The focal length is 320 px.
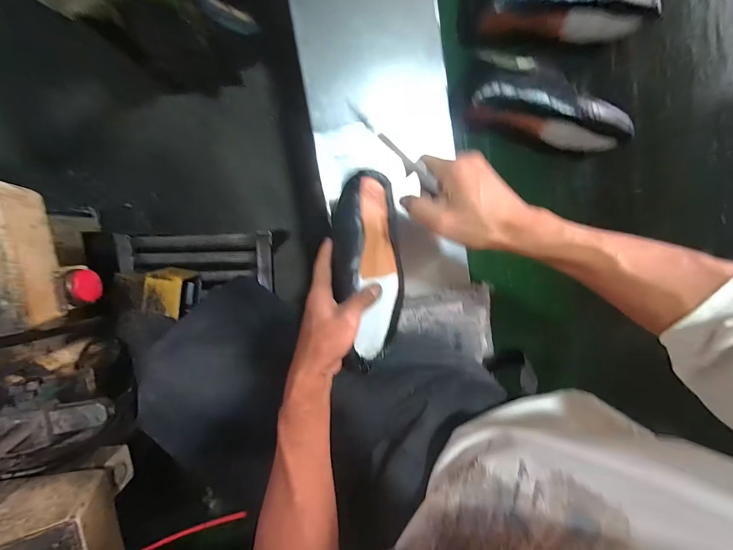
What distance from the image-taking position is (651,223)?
58.4 cm

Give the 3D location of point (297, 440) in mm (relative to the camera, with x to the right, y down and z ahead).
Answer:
(-71, 171, 332)

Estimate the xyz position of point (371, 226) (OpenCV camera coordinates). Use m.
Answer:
(0.006, -0.063, 0.415)

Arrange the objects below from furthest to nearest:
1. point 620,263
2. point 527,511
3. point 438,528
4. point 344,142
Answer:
point 344,142, point 438,528, point 620,263, point 527,511

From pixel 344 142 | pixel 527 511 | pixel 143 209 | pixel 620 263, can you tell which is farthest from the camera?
pixel 143 209

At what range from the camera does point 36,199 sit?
0.560 m

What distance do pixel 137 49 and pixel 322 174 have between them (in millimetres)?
878

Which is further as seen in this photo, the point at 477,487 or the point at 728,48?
the point at 728,48

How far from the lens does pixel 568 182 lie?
56.9 centimetres

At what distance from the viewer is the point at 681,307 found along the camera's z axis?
0.261m

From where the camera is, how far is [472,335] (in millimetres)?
490

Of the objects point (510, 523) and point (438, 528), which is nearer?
point (510, 523)

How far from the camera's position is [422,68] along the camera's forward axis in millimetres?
499

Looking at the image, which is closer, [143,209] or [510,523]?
[510,523]

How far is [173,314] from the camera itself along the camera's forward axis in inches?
33.06

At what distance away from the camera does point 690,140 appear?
560mm

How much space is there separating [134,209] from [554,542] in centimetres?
135.8

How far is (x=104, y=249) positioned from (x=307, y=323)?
1.276m

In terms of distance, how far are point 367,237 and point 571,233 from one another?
0.221 metres

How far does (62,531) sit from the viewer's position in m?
0.513

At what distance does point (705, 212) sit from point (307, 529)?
81.2cm

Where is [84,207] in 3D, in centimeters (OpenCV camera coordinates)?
(-98.9, -23.6, 112.6)

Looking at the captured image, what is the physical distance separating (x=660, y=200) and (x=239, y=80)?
1191mm
